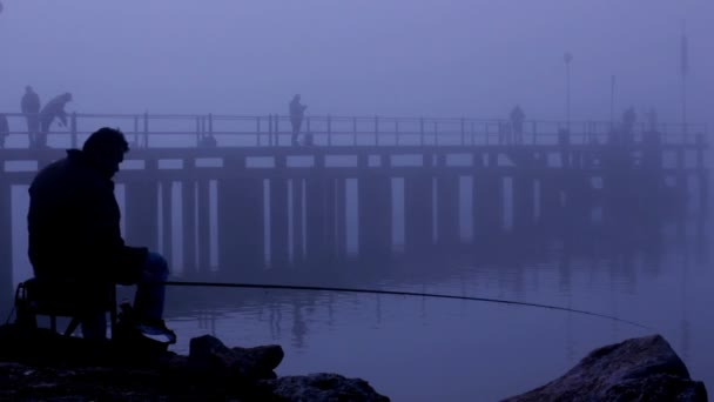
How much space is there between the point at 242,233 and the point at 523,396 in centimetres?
1742

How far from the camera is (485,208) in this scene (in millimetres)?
28516

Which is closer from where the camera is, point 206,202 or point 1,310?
point 1,310

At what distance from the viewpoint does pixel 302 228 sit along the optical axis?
77.2 ft

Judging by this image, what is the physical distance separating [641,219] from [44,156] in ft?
61.6

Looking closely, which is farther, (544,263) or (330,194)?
(330,194)

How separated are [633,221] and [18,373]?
27744mm

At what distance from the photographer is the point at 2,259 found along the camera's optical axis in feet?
53.7

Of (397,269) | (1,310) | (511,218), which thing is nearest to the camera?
(1,310)

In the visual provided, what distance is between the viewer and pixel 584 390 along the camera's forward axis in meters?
3.93

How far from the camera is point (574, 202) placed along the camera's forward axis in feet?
103

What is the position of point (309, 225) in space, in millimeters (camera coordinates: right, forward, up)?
(-997, 23359, -505)

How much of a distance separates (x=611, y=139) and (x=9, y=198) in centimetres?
1999

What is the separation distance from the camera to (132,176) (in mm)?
19016

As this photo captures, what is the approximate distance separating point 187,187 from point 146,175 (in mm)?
1504

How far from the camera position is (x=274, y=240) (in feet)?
73.2

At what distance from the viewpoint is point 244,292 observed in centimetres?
1509

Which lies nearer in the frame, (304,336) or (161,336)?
(161,336)

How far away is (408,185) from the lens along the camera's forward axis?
25.9m

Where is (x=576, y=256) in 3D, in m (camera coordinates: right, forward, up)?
(4.16, 21.14, -1.06)

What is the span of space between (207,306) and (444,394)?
5.44m

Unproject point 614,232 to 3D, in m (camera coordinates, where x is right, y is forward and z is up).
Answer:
(6.28, 27.12, -0.76)

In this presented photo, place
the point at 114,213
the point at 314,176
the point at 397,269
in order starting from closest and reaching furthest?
1. the point at 114,213
2. the point at 397,269
3. the point at 314,176
